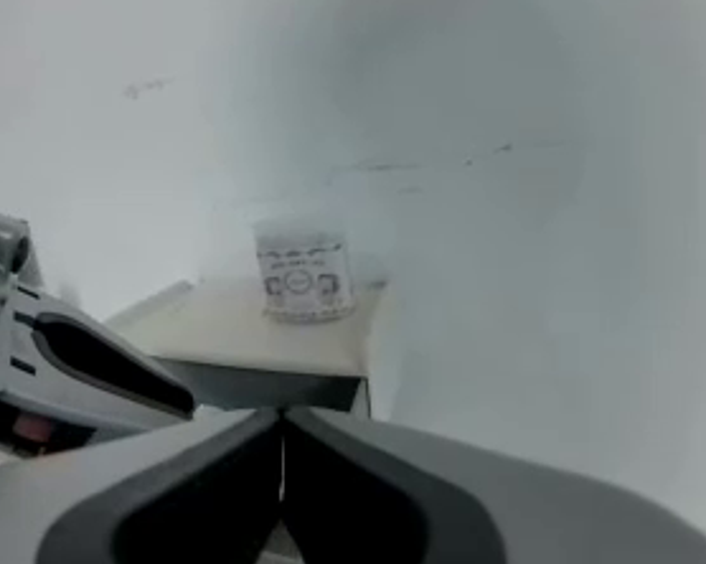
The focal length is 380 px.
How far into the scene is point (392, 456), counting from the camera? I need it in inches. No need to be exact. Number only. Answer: 3
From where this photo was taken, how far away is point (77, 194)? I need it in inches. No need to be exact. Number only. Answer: 17
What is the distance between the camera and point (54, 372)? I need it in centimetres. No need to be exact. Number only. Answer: 12
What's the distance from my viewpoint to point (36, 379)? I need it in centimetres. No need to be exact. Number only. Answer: 11
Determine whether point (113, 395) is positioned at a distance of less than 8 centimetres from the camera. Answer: no
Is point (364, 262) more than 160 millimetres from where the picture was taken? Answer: yes
